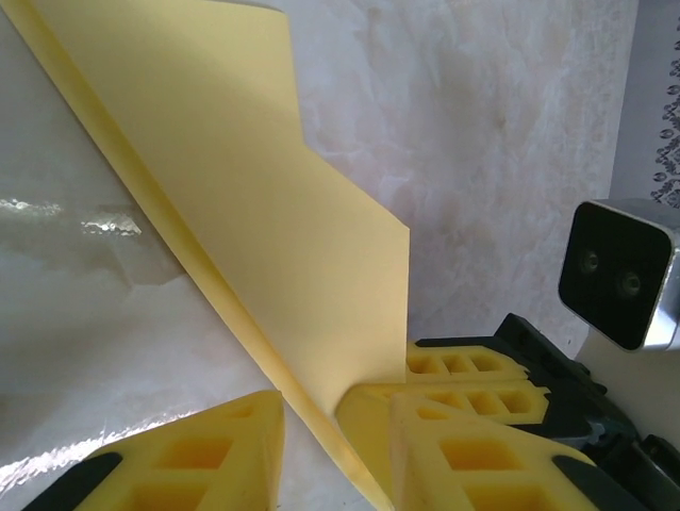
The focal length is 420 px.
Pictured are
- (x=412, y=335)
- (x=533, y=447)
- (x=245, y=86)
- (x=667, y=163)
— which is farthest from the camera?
(x=667, y=163)

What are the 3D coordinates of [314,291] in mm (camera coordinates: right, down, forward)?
(-7, 10, 120)

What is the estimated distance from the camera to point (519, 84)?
0.27 metres

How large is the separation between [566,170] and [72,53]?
0.40 m

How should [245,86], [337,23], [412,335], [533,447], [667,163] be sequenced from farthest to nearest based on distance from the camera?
[667,163]
[412,335]
[337,23]
[245,86]
[533,447]

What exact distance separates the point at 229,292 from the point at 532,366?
100mm

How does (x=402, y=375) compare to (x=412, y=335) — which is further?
(x=412, y=335)

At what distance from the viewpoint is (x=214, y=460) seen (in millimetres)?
71

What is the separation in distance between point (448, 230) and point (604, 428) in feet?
0.41

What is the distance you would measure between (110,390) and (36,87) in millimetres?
71

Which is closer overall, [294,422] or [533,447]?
[533,447]

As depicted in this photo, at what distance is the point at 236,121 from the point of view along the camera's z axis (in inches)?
4.53

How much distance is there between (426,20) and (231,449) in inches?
7.41

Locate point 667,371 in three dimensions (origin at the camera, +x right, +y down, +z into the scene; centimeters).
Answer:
(9.7, 3.4, 12.4)

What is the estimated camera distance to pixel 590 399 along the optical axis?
12.4 cm

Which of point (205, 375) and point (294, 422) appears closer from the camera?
point (205, 375)

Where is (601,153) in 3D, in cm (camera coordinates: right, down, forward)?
(30.4, -11.8, 48.7)

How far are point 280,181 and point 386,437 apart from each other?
7.5 centimetres

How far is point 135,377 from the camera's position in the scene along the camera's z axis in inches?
4.23

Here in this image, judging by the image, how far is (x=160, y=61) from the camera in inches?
3.87

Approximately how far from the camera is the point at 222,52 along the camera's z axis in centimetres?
11.2

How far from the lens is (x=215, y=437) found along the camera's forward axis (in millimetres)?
70

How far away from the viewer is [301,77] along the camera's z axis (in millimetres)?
136
